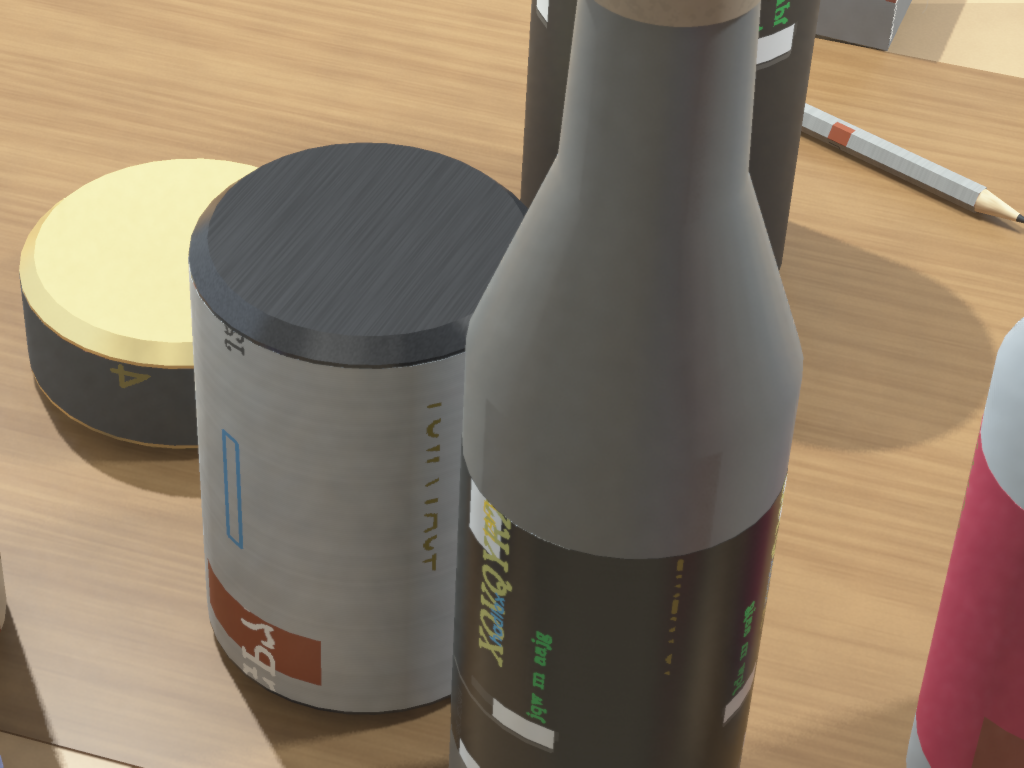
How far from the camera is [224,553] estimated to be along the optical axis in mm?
525

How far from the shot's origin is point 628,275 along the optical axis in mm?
393

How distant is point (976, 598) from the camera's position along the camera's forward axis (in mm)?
482

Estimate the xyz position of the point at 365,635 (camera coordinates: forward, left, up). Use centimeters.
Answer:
(52.0, 3.2, -5.4)

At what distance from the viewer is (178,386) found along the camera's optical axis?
0.587m

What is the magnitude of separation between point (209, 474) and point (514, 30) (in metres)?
0.286

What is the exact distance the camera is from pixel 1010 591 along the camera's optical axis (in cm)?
47.1

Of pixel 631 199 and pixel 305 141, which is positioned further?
pixel 305 141

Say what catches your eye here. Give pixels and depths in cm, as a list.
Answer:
- can (339, 415): 47.9 cm

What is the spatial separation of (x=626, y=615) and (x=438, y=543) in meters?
0.086

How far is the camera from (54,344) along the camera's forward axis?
0.595 m

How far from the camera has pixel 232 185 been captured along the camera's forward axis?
0.508m

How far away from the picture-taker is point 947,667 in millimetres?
501

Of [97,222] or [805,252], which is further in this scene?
[805,252]

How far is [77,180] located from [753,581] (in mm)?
317

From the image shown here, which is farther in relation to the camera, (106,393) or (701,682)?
(106,393)

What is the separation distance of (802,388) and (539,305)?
0.797 feet

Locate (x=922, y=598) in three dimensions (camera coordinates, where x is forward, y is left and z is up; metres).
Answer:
(0.578, -0.098, -0.051)
